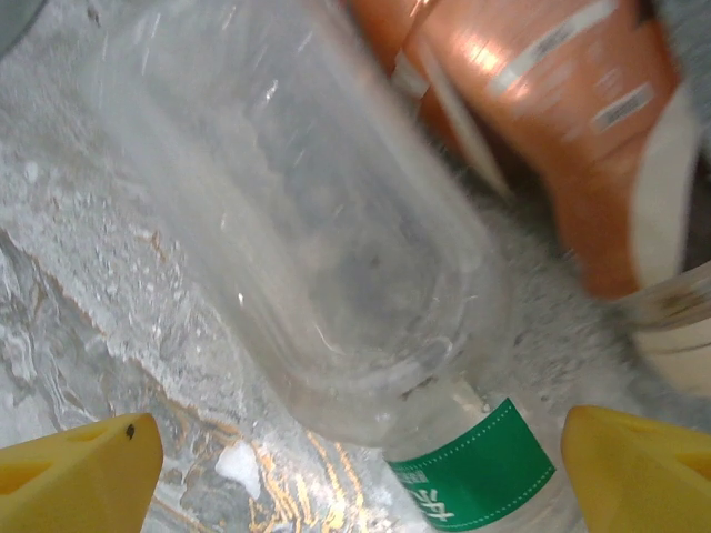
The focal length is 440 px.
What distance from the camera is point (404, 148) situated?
0.14 metres

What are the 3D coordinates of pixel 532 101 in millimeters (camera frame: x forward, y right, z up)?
(84, 34, 32)

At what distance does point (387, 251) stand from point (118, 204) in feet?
0.42

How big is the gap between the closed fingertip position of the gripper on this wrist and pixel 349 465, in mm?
63

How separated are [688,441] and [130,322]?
0.630 ft

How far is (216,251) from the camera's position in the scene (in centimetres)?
17.2

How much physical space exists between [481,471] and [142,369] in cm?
15.0

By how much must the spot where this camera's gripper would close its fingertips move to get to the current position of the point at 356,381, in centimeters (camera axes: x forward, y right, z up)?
(5.4, -0.1, -0.4)

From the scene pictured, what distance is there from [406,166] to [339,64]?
0.05 m

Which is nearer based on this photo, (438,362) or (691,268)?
(691,268)

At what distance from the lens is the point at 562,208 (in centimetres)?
9.2

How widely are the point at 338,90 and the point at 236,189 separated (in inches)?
2.13

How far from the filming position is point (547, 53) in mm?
81

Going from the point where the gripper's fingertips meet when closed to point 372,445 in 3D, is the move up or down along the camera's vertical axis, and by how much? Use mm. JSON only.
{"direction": "down", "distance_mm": 24}

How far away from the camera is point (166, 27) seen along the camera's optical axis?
187mm

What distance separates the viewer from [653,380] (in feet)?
0.38

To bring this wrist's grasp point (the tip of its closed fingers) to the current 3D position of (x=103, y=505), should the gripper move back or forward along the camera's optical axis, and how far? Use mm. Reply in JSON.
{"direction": "back", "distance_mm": 18}

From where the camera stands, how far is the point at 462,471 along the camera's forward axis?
90 mm

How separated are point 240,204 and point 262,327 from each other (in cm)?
4.8

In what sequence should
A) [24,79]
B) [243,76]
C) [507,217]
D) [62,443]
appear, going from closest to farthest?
[62,443]
[507,217]
[243,76]
[24,79]

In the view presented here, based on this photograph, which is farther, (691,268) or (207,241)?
(207,241)

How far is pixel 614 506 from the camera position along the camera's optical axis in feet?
0.25

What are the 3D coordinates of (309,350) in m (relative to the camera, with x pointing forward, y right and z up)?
(0.155, -0.017, -0.030)

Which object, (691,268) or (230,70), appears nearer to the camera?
(691,268)

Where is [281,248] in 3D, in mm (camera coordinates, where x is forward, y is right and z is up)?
(161, -28, 7)

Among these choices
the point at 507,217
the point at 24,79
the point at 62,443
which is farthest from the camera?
the point at 24,79

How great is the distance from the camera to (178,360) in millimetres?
176
